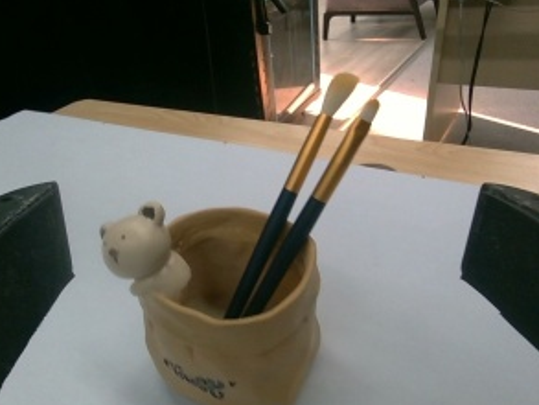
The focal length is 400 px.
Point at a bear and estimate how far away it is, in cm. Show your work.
Position in the image: (142, 260)
Edges: (126, 217), (159, 293)
Size in pixels = sqrt((159 - 126)^2 + (293 - 217)^2) = 83 px
True size: about 3.2 cm
Distance = focal length * true size / size in pixels = 400 * 3.2 / 83 = 15.4 cm
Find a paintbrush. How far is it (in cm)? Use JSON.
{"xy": [343, 83], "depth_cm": 16.9}
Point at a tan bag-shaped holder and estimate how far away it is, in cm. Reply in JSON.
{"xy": [234, 361], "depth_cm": 15.3}
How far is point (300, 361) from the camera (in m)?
0.17
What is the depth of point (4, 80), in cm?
115.0
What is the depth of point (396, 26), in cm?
324.6
